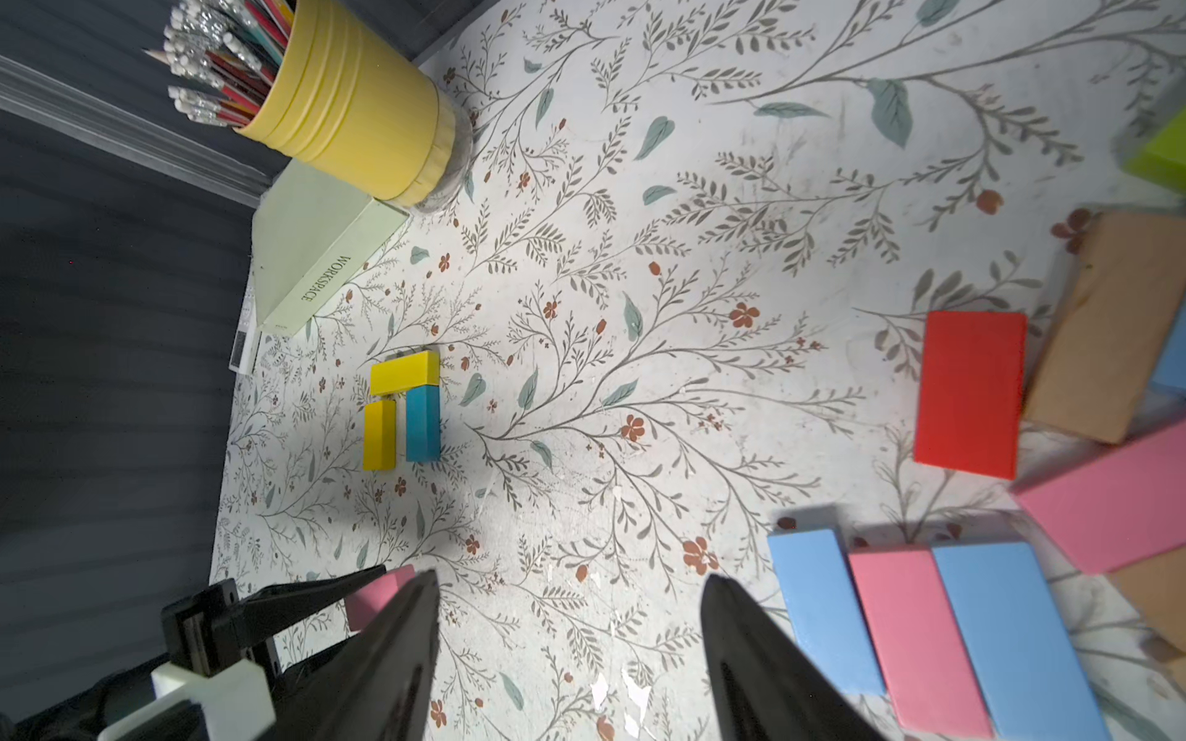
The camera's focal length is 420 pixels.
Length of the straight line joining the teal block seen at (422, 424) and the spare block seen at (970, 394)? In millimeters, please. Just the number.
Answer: 350
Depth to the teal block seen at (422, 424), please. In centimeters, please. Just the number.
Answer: 35.8
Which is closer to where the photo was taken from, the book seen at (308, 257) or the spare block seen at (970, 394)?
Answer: spare block
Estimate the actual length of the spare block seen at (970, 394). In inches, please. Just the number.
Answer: 2.3
